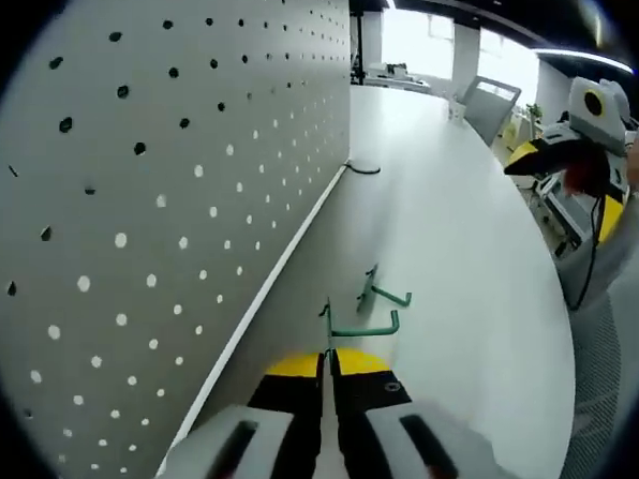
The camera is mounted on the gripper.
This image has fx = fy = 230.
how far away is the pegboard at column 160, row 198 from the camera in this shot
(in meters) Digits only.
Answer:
0.081
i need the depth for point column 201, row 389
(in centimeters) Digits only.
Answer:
12.3
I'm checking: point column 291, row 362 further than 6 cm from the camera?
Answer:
yes
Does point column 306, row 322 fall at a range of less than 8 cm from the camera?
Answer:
no
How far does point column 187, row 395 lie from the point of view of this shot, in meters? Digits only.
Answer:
0.108
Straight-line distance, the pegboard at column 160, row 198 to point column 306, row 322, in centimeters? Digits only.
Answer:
14.1
